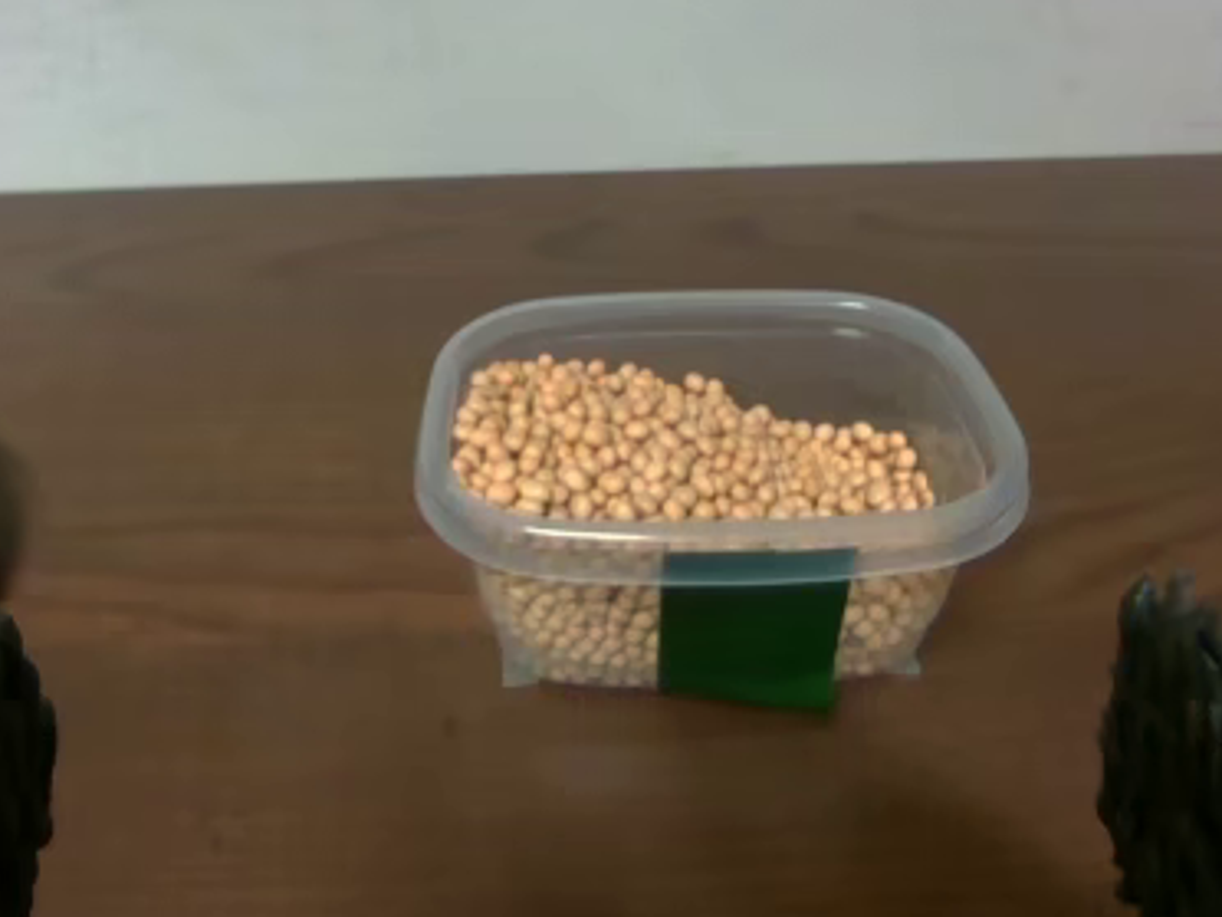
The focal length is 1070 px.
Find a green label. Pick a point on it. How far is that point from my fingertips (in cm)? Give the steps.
Where the fingertips would meet: pixel (553, 731), depth ≈ 9.5 cm
Green label: pixel (750, 629), depth ≈ 26.6 cm
Ahead = object depth - fingertip depth = 26.6 - 9.5 = 17.1 cm
Right of the fingertips ≈ 4.9 cm
Down from the fingertips ≈ 3.7 cm
Straight-line distance = sqrt(ahead^2 + right^2 + down^2) = sqrt(17.1^2 + 4.9^2 + 3.7^2) = 18.2 cm
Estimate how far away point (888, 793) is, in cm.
26.9
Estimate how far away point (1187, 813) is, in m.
0.077
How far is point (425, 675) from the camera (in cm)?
30.9
